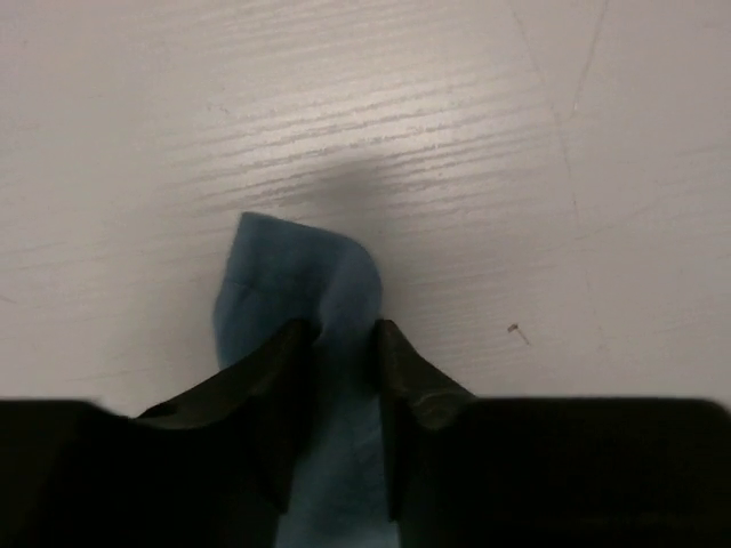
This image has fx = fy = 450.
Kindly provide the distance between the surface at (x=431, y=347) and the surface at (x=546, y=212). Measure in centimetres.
5.9
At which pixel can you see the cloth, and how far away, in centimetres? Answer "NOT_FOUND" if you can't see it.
(x=299, y=274), 14.1cm
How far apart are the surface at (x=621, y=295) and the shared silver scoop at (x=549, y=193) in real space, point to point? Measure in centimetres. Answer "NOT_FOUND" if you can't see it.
NOT_FOUND
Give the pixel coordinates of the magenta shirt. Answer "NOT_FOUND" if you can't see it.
NOT_FOUND
